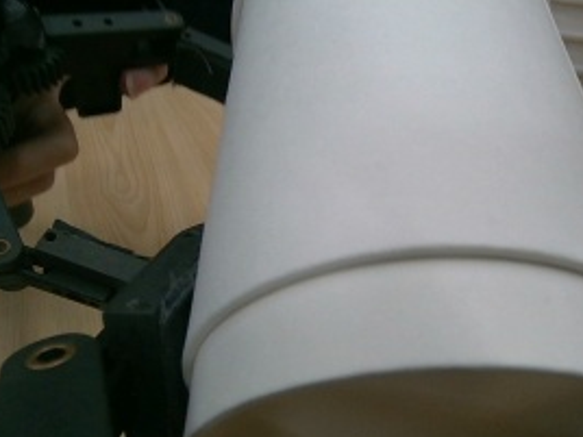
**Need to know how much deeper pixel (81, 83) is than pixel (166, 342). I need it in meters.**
0.119 m.

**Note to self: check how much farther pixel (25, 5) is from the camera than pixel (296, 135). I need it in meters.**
Pixel (25, 5) is farther by 0.099 m.

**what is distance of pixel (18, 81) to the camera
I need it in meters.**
Somewhere near 0.165 m.

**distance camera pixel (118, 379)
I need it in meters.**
Its depth is about 0.069 m.

